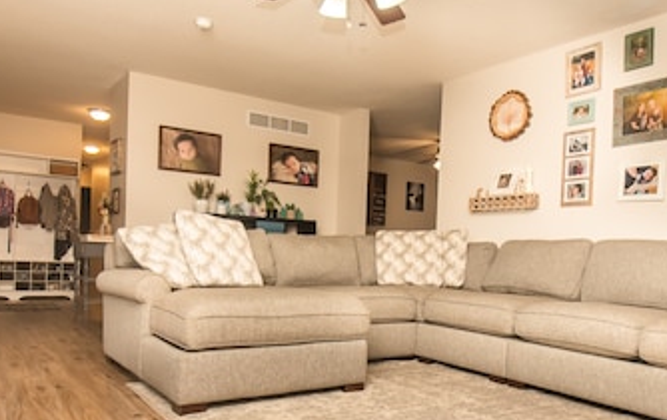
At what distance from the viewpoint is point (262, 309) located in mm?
2674

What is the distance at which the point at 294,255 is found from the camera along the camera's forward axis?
404 cm

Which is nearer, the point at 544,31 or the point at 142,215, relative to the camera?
the point at 544,31

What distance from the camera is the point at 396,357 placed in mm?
3801

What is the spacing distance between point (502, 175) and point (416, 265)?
1.19m

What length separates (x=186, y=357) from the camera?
249cm

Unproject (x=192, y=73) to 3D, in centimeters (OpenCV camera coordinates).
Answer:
(-131, -126, 563)

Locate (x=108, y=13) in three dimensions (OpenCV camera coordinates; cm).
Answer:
(-155, -135, 424)

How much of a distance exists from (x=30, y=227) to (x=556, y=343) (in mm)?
7193

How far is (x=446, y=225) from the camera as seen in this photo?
5.40 m

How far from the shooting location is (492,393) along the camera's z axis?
2.99 metres

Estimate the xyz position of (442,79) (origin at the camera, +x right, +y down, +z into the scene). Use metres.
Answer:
(1.04, -1.21, 5.53)

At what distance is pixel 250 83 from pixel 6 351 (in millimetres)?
3276

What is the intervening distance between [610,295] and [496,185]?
1.76m

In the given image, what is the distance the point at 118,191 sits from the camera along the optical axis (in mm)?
5975

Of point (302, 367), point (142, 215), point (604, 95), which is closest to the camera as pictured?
point (302, 367)

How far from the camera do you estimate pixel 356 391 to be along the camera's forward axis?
2949 mm

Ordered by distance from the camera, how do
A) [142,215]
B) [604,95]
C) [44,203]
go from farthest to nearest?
[44,203]
[142,215]
[604,95]

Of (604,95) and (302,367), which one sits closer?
(302,367)

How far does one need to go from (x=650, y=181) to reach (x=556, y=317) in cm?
146

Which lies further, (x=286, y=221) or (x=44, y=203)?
(x=44, y=203)

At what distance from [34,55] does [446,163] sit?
375 cm

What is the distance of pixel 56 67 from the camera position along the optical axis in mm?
5555
